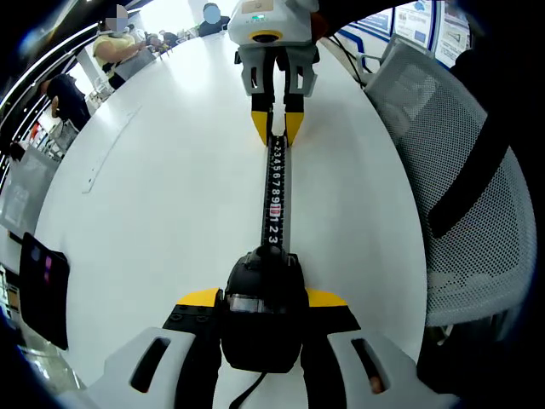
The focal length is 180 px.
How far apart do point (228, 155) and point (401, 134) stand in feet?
0.96

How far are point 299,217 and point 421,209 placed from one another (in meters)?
0.19

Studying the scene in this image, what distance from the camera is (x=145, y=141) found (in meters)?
0.28

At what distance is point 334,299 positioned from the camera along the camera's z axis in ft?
0.29

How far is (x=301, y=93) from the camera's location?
174mm

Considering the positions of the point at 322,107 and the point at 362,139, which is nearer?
the point at 362,139

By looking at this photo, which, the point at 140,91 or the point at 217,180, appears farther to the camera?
the point at 140,91

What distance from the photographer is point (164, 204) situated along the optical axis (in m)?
0.21

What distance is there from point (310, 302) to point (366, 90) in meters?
0.41

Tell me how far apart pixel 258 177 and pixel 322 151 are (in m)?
0.09

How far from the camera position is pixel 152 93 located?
16.24 inches

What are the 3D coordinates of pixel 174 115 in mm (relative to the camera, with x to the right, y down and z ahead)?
(-199, -193, 305)

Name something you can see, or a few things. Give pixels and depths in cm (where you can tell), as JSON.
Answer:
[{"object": "mesh chair", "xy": [492, 230]}, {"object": "blade", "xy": [274, 200], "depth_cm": 18.9}]

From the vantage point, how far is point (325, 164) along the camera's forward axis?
0.690ft

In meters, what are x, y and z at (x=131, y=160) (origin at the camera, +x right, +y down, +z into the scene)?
(-0.260, -0.088, 0.260)

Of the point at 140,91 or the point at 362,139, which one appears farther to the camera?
the point at 140,91

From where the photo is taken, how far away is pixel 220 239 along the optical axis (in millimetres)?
181

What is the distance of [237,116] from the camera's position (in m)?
0.27
